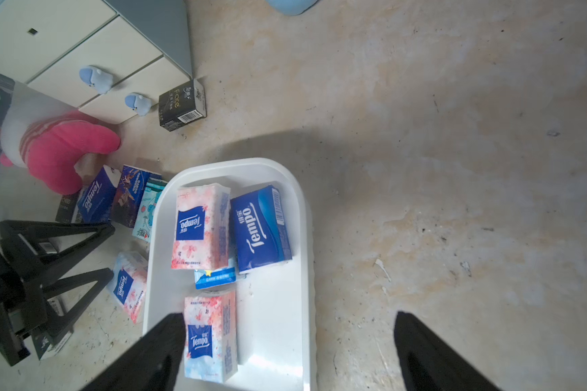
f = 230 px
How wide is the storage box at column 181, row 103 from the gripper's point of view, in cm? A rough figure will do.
about 7 centimeters
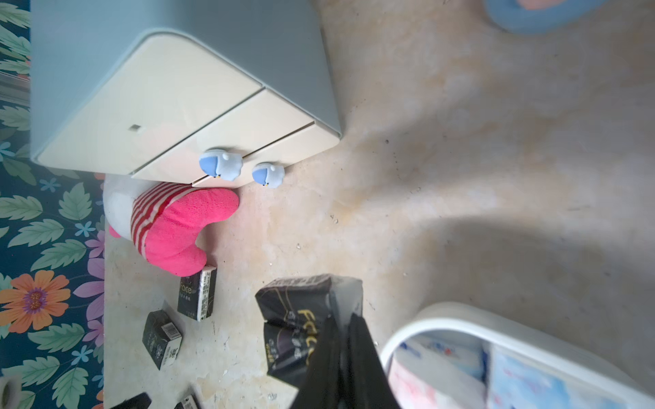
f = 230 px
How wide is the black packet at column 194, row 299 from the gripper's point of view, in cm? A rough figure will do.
about 5 centimeters
